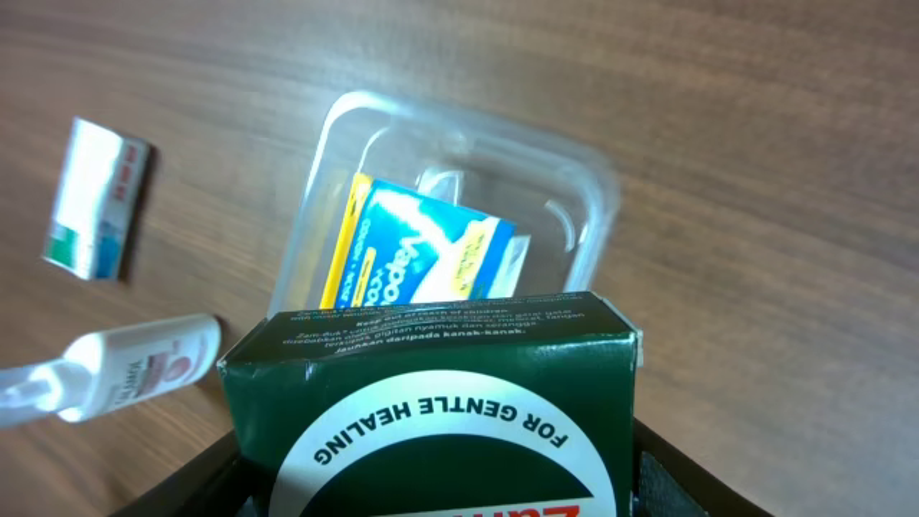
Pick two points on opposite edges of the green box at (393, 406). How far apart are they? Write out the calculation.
Actual size ≈ 6.1 cm
Edges: (232, 409), (633, 403)
Size in pixels = √((633 − 232)² + (409 − 403)²) = 401 px
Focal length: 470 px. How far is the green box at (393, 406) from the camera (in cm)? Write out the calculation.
Depth = focal length × actual size ÷ size in pixels = 470 × 6.1 ÷ 401 = 7.1 cm
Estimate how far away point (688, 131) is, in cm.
25.2
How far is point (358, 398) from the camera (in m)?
0.069
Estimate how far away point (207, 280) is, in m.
0.361
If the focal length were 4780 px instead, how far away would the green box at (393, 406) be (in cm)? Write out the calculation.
Depth = focal length × actual size ÷ size in pixels = 4780 × 6.1 ÷ 401 = 72.7 cm
